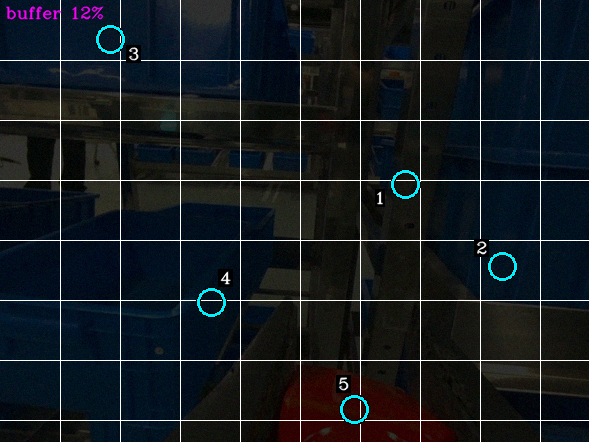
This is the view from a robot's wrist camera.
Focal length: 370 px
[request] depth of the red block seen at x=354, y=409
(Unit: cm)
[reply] 6.7 cm
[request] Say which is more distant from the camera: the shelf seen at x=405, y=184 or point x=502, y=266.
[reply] the shelf seen at x=405, y=184
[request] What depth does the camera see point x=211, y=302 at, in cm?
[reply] 53.1 cm
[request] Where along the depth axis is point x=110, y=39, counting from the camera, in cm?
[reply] 45.7 cm
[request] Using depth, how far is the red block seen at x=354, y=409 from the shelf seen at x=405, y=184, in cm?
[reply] 42.1 cm
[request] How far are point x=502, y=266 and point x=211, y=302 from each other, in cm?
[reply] 37.4 cm
